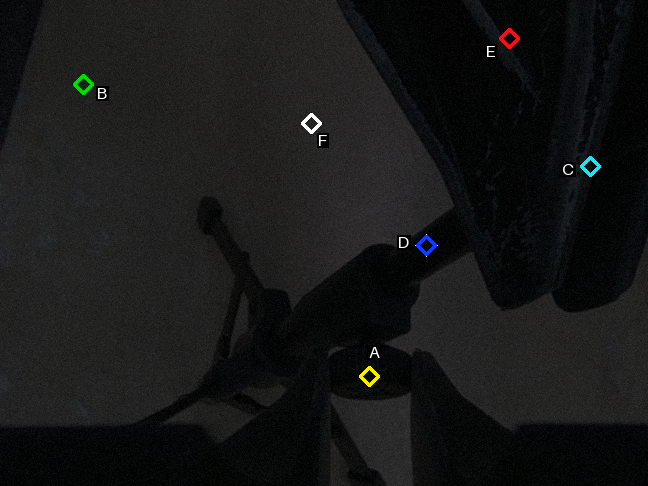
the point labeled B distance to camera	31.9 cm
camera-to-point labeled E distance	9.2 cm
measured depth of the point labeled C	8.4 cm
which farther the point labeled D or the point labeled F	the point labeled F
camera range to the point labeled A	12.7 cm
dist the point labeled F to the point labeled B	12.5 cm
